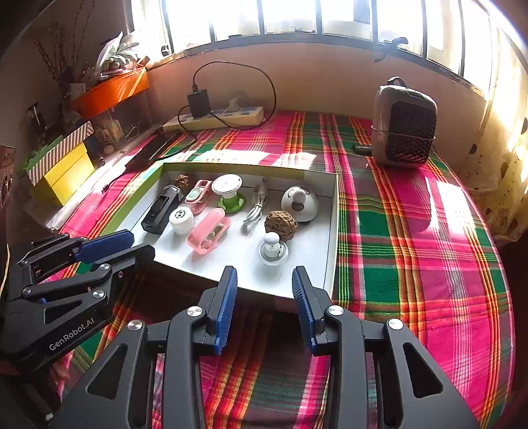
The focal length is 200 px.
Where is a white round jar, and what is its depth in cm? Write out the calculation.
Position in the image: (181, 219)
Edges: (171, 227), (193, 214)
Size in the image = √((193 - 171)² + (227 - 214)²) = 26 px
Actual size ≈ 2.8 cm
Depth = focal length × actual size / size in the image = 200 × 2.8 / 26 = 21.5 cm
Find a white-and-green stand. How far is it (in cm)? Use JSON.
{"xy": [228, 191], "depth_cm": 20.9}
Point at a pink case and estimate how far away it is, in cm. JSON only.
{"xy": [208, 231], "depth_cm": 18.7}
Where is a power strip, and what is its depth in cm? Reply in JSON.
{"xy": [213, 121], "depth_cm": 42.1}
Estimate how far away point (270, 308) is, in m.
0.150
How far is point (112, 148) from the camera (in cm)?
45.8
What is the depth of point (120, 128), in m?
0.442
